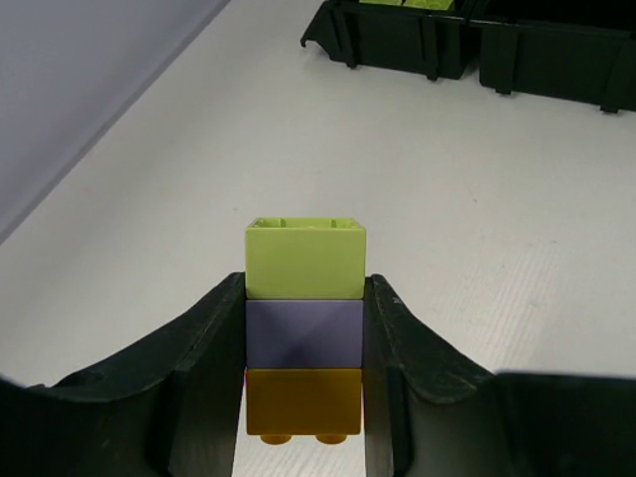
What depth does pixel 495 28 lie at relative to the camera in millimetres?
397

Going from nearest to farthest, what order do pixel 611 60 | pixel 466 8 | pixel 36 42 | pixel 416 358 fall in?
pixel 416 358 < pixel 611 60 < pixel 466 8 < pixel 36 42

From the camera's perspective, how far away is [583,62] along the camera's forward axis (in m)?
0.393

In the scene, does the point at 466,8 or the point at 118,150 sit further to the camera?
the point at 118,150

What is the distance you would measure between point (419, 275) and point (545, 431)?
35.8cm

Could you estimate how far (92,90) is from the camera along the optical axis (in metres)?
0.573

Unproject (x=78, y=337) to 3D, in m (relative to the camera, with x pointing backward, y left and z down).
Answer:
(-0.427, 0.206, 0.085)

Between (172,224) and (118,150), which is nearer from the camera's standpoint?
(172,224)

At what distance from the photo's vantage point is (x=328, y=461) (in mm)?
330

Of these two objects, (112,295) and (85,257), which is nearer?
(112,295)

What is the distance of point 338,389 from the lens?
13.0 centimetres

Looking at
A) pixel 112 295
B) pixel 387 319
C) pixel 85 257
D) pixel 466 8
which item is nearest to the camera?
pixel 387 319

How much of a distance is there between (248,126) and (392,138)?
0.499 feet

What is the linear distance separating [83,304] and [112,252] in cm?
5.5

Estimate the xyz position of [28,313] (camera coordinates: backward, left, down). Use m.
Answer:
(-0.453, 0.265, 0.069)

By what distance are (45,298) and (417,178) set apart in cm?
35.7

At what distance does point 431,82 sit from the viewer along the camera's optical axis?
48.6 cm

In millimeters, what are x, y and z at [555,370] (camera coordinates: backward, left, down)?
(-326, -156, 87)

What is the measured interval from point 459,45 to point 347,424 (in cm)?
39.7

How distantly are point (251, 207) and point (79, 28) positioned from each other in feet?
0.964

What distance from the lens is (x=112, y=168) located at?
52.9cm

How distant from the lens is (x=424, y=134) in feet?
1.492

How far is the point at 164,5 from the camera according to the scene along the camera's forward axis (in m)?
0.611
